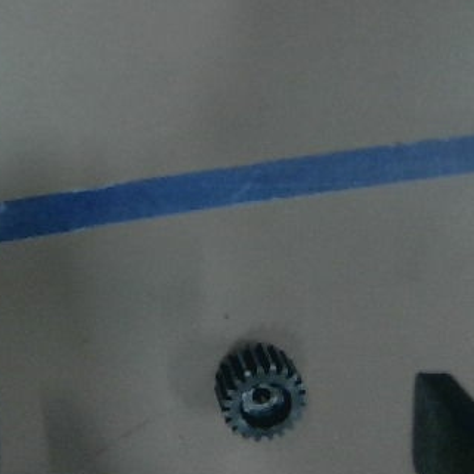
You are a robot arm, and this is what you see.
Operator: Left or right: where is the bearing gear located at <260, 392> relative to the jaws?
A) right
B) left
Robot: A)
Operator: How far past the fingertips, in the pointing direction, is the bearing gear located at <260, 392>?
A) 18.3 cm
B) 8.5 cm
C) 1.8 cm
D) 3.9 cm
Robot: C)
